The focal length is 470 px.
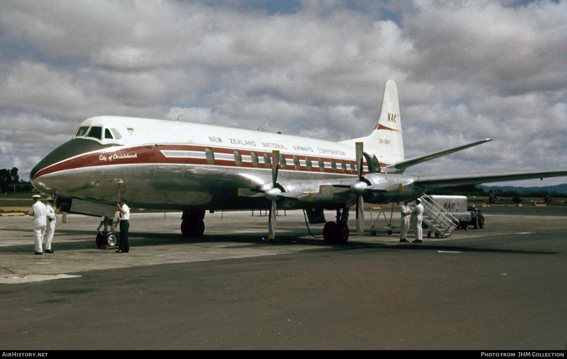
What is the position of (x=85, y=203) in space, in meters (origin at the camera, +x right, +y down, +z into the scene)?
(-6.21, 0.75, 14.86)

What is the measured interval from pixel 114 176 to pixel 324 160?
10096 mm

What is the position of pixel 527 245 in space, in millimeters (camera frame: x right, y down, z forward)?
(9129, 2479, 17688)

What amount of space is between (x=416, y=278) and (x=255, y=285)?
3.48m

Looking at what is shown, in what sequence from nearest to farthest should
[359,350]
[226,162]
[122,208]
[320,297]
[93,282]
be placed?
[359,350] → [320,297] → [93,282] → [122,208] → [226,162]

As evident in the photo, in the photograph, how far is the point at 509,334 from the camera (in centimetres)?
576

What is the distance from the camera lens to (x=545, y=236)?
22469 millimetres

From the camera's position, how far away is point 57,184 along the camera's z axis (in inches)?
550

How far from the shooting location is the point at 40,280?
9812 mm

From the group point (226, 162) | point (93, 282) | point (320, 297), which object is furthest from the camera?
point (226, 162)

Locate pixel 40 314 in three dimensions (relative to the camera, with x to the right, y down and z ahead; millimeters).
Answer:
(-3503, 1949, 6832)

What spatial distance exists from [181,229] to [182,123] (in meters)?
5.61

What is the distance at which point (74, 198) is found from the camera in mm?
14656

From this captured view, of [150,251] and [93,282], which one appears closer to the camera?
[93,282]

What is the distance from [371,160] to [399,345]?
18576 mm

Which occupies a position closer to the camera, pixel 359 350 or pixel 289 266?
pixel 359 350

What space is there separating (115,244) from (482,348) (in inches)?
522

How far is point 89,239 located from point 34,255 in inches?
230

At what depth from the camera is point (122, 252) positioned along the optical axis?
582 inches

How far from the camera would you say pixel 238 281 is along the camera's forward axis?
31.5 ft

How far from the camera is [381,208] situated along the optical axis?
24.0m

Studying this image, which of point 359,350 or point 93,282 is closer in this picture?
point 359,350

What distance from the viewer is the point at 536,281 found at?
31.5 feet
